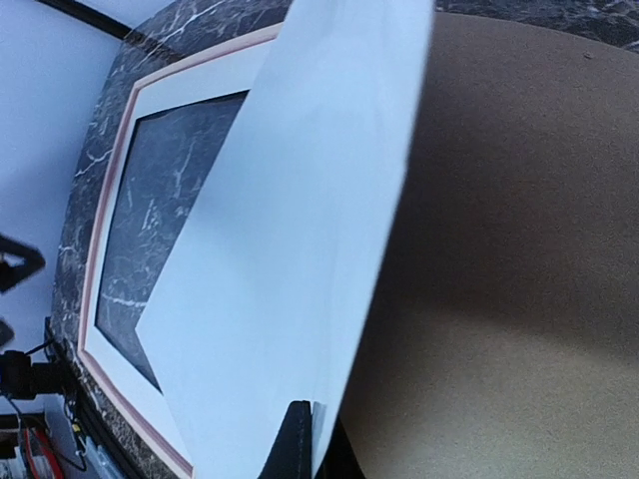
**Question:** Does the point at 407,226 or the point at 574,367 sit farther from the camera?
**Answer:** point at 407,226

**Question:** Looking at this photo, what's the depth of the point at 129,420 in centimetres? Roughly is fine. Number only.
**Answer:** 32

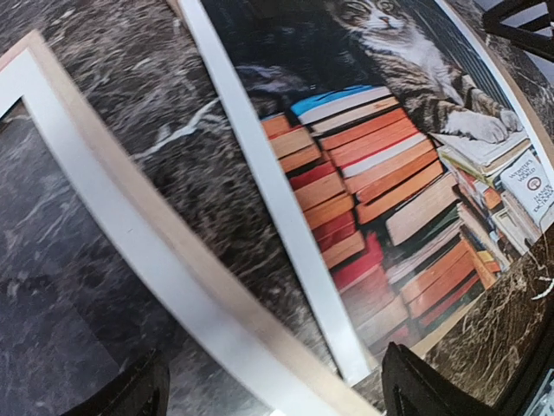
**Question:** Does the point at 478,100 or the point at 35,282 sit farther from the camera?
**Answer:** point at 478,100

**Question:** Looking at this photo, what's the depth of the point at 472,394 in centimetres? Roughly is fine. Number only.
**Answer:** 16

